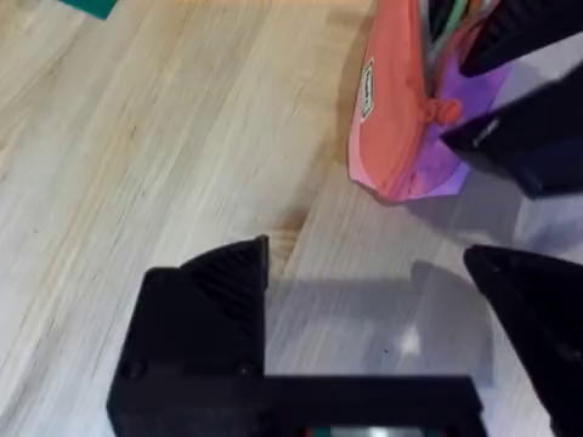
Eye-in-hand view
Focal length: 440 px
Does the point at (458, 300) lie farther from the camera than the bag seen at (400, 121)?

yes

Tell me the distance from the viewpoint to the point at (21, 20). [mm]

353 millimetres

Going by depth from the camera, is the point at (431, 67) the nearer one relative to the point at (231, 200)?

yes

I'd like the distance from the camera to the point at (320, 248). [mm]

308 millimetres

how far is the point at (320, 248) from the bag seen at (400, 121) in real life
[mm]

100 millimetres

